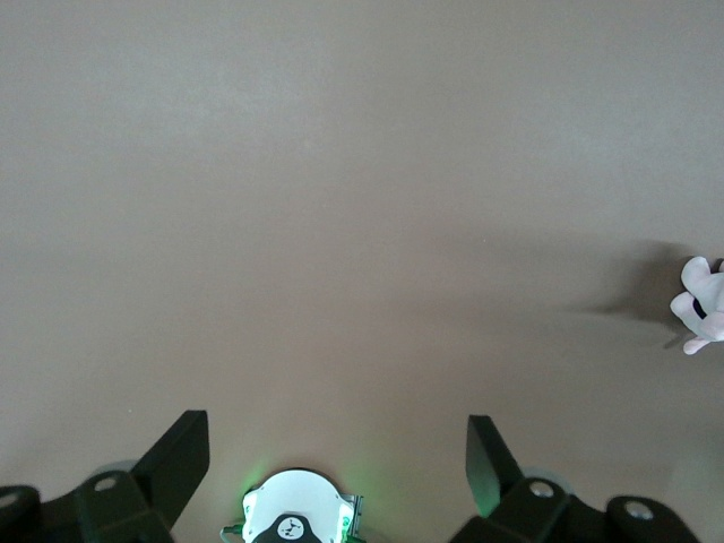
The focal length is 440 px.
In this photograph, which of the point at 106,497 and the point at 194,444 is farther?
the point at 194,444

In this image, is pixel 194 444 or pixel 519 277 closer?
pixel 194 444

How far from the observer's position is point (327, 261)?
615 mm

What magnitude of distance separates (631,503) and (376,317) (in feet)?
1.759

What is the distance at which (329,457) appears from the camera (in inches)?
27.48

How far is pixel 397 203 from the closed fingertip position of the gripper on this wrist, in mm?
460

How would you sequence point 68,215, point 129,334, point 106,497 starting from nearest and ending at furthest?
point 106,497
point 68,215
point 129,334

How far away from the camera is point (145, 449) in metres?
0.701

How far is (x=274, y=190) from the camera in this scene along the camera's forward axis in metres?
0.592

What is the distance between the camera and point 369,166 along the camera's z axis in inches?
22.85

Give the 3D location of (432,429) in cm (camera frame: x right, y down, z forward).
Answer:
(10.4, 23.8, 67.9)

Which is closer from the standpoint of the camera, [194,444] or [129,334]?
[194,444]

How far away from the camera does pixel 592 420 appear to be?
0.668 metres

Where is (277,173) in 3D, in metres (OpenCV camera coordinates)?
(-0.117, -0.137, 0.586)

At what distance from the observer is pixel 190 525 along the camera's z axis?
0.739m

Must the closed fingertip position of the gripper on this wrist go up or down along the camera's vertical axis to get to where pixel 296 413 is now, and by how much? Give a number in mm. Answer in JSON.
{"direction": "down", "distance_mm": 150}

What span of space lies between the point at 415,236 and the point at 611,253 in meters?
0.272

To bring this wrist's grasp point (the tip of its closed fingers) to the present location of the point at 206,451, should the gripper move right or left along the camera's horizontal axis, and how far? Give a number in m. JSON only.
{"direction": "left", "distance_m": 0.045}

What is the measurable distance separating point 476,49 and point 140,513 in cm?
58.8

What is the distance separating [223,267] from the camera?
621 millimetres

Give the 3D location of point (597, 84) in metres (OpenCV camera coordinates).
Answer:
(0.292, -0.241, 0.546)

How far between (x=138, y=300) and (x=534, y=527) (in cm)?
65.7

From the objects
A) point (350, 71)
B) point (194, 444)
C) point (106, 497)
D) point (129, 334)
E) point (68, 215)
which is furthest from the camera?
point (129, 334)

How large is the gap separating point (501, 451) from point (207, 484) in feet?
2.375

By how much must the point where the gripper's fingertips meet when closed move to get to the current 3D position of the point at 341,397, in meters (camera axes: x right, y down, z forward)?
(-0.027, 0.123, 0.505)

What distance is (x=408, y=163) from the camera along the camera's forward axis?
57.8 centimetres

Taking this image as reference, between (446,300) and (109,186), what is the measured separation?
49.3 cm
